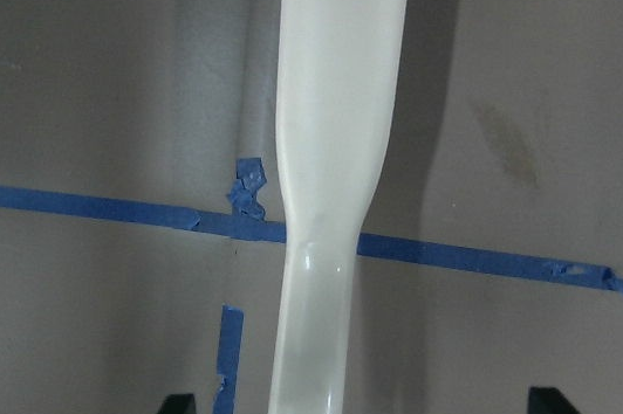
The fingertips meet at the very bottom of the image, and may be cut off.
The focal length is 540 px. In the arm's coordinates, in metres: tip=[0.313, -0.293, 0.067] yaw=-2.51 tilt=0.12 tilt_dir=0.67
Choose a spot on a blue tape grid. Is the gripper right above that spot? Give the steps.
Blue tape grid: pixel (550, 270)
Going straight down, the gripper lands at: (365, 319)
Offset right in the image ≈ 0.075 m
Offset up in the image ≈ 0.022 m
Image right, in the arm's axes = (cos(yaw), sin(yaw)) = (cos(-2.51), sin(-2.51)) = (-0.807, -0.590)
Image up, in the arm's axes = (-sin(yaw), cos(yaw)) = (0.590, -0.807)
Move = offset right · image right + offset up · image up = 0.075 · (-0.807, -0.590) + 0.022 · (0.590, -0.807) = (-0.048, -0.062) m
Target = tip + move = (0.313, -0.293) + (-0.048, -0.062) = (0.265, -0.355) m
Distance to move = √((-0.048)² + (-0.062)²) = 0.078 m
Lined up (within 0.02 m)? 0.078 ≥ 0.02, so no
